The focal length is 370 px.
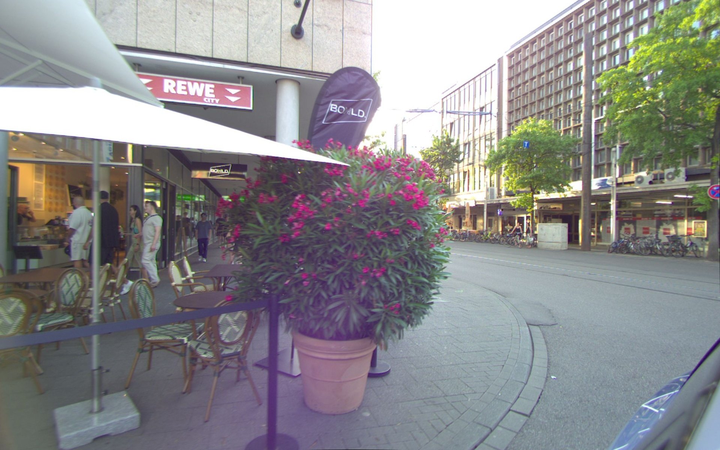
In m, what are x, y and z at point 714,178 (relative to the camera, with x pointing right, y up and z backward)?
(17.73, 2.01, -18.37)

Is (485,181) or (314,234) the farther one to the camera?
(485,181)

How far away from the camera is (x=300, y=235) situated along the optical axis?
7.64 ft

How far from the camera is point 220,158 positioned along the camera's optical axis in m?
14.8

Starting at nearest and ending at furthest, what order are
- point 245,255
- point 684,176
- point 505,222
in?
point 245,255 < point 684,176 < point 505,222

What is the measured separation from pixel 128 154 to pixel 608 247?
26520mm

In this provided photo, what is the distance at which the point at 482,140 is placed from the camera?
39.2 meters

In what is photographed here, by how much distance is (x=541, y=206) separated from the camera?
28.8 metres

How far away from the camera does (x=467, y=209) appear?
115 feet

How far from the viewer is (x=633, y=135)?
16.4m

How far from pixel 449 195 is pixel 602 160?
20.7 m

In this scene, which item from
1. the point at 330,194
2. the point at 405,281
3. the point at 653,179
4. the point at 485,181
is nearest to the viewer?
the point at 330,194

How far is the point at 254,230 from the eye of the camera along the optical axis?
95.0 inches

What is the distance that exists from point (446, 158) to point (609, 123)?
22.6 meters

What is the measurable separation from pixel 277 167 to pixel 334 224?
0.64 m

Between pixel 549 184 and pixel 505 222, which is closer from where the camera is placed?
pixel 549 184

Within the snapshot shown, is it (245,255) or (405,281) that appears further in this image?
(405,281)

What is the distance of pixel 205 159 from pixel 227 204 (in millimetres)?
13662

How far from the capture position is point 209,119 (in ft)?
7.97

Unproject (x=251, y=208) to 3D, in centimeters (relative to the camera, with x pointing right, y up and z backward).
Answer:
(-71, 8, -255)

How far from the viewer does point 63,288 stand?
160 inches

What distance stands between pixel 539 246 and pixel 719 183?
32.8ft

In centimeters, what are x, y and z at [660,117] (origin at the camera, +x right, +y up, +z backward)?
(1349, 439, -1645)
